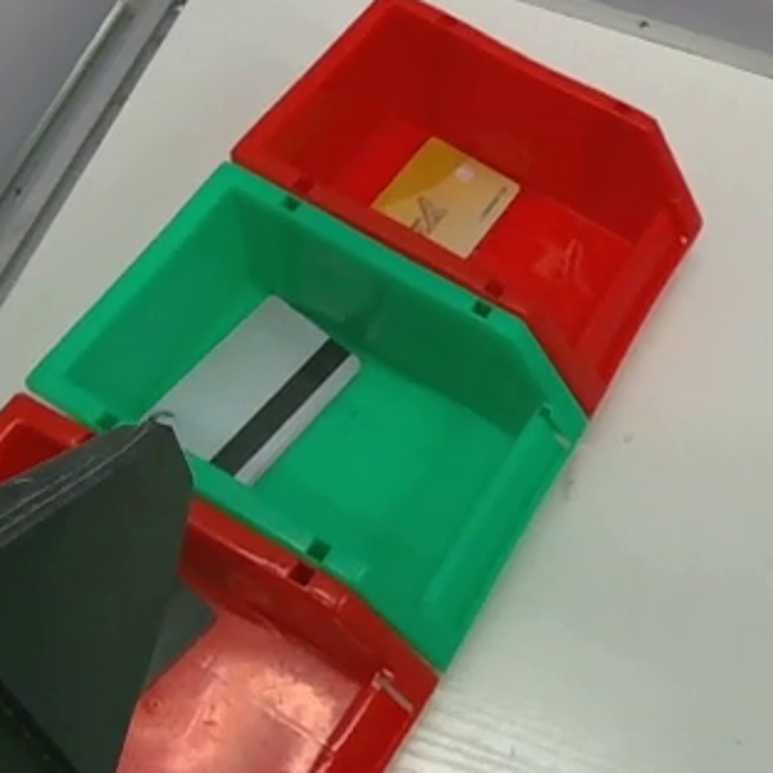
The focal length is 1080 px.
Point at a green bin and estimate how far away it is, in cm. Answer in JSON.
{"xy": [470, 517], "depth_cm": 41.2}
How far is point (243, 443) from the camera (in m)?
0.46
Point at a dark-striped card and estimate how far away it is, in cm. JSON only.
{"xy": [263, 398], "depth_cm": 46.7}
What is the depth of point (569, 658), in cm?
43.3
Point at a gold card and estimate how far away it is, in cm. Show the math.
Pixel: (448, 196)
Edges: (400, 170), (492, 222)
Size in the image = sqrt((492 - 400)^2 + (222 - 170)^2) = 106 px
True size ≈ 5.4 cm
Depth = focal length * true size / size in the image = 1080 * 5.4 / 106 = 55.0 cm
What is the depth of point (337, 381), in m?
0.47
